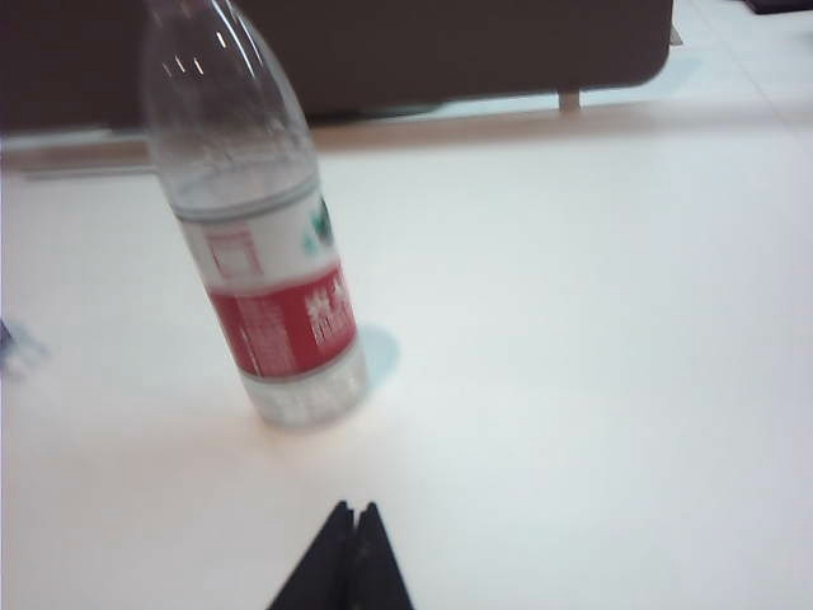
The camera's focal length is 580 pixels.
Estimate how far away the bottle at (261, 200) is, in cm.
24.0
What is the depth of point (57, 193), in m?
0.68
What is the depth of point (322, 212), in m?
0.25
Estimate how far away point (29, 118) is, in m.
0.85
